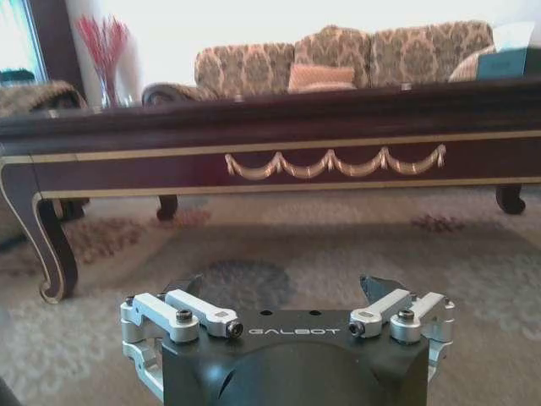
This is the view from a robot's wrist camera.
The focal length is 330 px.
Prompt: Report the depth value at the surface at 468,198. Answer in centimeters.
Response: 160.7

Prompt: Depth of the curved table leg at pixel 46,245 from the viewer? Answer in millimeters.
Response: 889

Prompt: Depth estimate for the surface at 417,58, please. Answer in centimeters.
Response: 221.4

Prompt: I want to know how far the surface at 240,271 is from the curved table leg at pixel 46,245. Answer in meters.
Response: 0.548

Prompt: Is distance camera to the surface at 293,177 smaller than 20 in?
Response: No

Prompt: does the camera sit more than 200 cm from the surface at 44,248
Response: No

